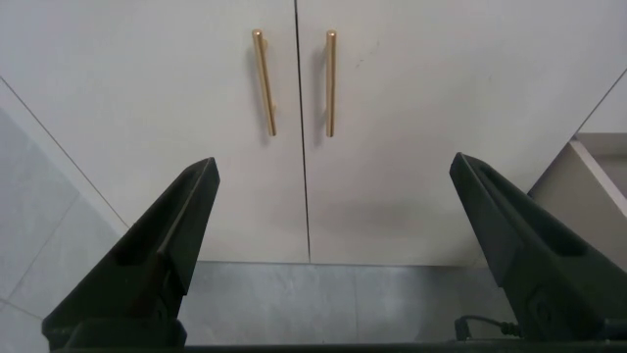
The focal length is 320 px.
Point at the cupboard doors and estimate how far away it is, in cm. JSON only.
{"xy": [293, 127], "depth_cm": 43.7}
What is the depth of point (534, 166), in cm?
50.0
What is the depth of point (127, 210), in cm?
59.9
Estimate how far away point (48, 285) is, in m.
0.539
